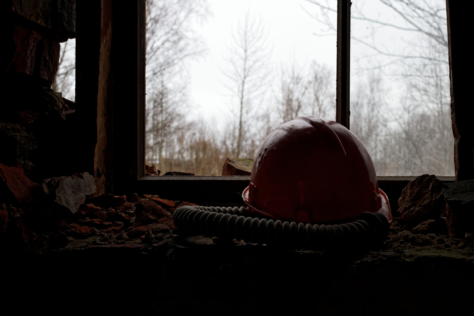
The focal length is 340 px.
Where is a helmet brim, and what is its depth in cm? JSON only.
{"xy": [382, 210], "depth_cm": 61.4}
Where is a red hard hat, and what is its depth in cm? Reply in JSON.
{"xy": [314, 174], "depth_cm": 56.7}
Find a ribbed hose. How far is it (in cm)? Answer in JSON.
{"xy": [277, 229], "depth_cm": 49.5}
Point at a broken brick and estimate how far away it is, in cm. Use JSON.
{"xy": [422, 199], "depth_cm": 66.5}
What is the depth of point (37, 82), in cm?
66.2
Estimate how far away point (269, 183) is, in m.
0.60
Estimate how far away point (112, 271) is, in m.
0.53
